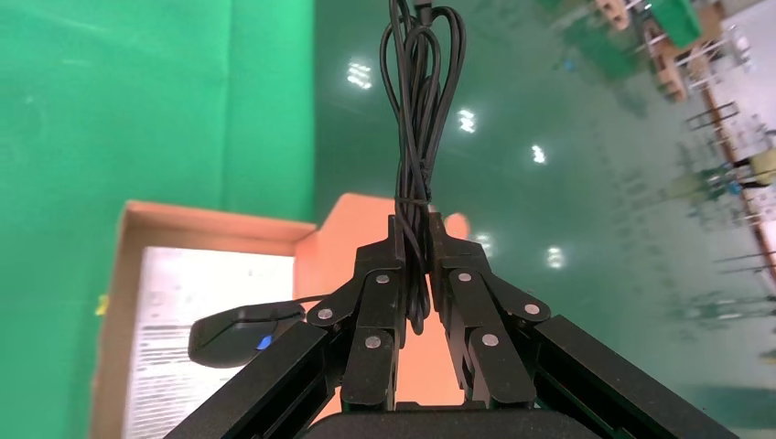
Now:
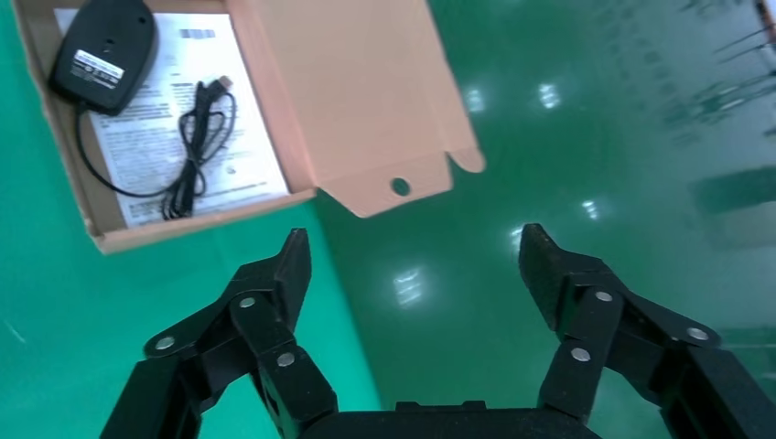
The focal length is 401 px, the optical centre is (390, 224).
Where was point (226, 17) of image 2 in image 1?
[292, 259]
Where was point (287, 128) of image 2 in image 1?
hidden
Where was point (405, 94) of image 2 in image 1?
[435, 360]
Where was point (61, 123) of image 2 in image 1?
[101, 362]
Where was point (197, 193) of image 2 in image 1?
out of view
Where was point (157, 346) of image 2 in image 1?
on the gripper
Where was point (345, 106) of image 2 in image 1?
hidden
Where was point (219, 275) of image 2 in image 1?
out of view
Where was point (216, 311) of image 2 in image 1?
on the gripper
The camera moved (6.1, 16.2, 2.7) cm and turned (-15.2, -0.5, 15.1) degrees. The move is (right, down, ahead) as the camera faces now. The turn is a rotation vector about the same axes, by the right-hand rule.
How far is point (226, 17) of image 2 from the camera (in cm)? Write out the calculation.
Match in image 1: (292, 259)
Lens distortion: small
Without the rotation = (292, 259) rotated by (15.2, 0.5, -15.1) degrees = (294, 177)
Disparity in y = 177 − 17 = 160 px
Pixels from centre = 177 − 224 = -47 px
Depth = (focal length × move down − pixels from centre × move ahead) / disparity = (401 × 16.2 − (-47) × 2.7) / 160 = (6496.2 − (-126.9)) / 160 = 6623.1 / 160 = 41.4 cm
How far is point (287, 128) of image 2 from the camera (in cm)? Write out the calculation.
Match in image 1: hidden, so can't triangulate
Depth ≈ 38.4 cm
